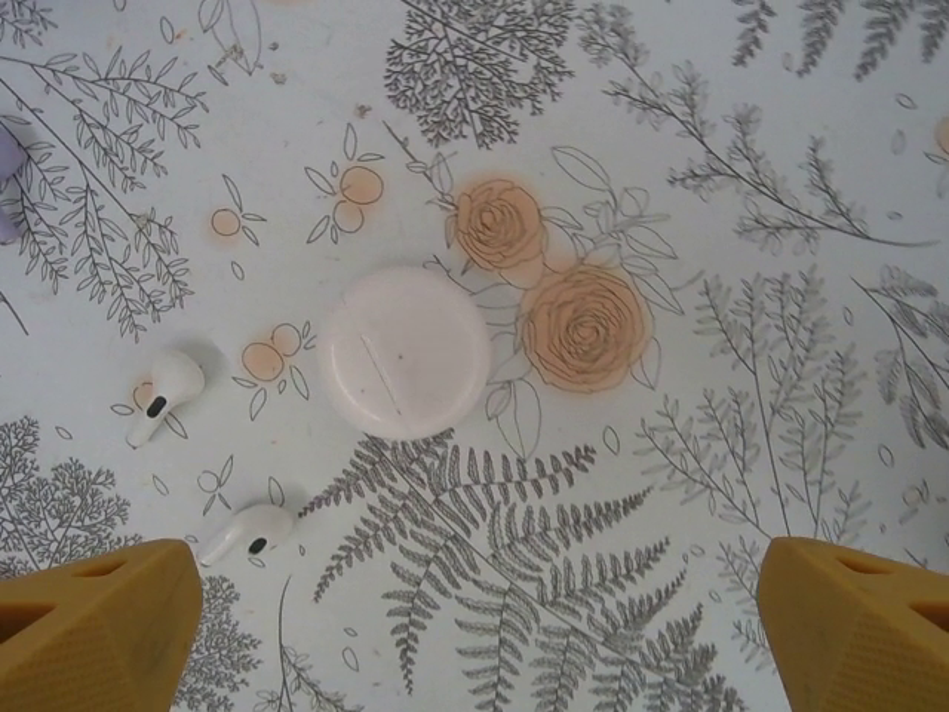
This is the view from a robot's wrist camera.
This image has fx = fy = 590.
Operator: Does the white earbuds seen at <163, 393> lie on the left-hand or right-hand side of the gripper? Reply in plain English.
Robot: Easy: left.
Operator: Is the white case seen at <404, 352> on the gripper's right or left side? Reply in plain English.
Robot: Easy: left.
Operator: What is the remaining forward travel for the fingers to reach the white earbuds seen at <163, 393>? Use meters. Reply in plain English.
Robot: Around 0.075 m to go.
